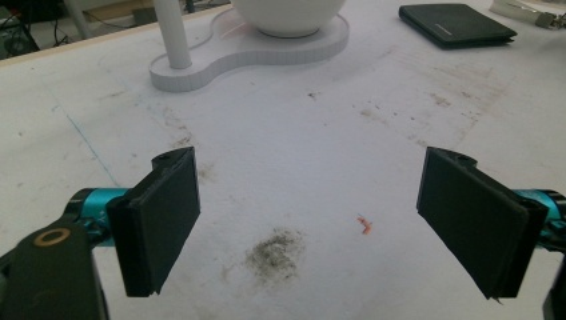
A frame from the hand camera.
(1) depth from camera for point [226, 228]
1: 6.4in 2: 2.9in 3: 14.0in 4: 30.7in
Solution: 1
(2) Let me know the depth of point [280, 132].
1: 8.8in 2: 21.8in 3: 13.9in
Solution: 1
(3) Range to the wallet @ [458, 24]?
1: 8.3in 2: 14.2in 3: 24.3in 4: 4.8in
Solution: 2
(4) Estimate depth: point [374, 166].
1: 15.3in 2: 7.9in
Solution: 2
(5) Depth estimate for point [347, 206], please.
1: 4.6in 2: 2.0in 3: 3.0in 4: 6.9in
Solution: 4
